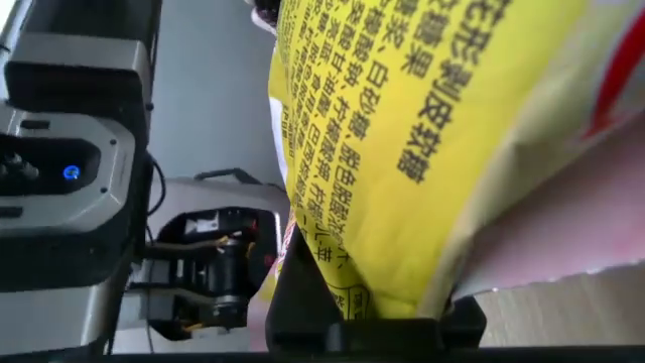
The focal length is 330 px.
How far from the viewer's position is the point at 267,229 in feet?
3.362

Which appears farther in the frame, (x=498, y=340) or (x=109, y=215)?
(x=109, y=215)

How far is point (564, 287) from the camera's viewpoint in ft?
0.990

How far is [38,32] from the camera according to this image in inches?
16.07

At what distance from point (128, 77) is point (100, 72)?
3.2 centimetres

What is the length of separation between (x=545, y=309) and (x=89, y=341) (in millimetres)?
425

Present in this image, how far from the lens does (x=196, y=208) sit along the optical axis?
115.4 centimetres

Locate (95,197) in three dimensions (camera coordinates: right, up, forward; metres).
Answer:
(-0.259, -0.020, 0.372)

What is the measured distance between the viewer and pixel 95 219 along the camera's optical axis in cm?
36.9

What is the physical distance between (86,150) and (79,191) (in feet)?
0.173

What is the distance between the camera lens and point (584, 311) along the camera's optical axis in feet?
0.961

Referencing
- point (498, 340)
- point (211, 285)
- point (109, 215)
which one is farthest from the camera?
point (211, 285)

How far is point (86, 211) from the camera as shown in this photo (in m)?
0.365

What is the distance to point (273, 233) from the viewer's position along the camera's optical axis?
1018 millimetres

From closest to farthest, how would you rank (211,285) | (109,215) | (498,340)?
(498,340) → (109,215) → (211,285)

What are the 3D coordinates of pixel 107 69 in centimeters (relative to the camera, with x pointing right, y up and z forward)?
(-27.4, 14.1, 41.6)

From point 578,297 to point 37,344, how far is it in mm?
497

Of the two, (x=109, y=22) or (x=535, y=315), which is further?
(x=109, y=22)

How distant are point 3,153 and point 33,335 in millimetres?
204

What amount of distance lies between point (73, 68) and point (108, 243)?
0.224m

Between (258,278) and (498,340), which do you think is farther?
(258,278)

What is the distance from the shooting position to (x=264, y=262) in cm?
98.3

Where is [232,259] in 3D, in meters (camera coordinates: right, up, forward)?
(-0.271, -0.241, 0.991)
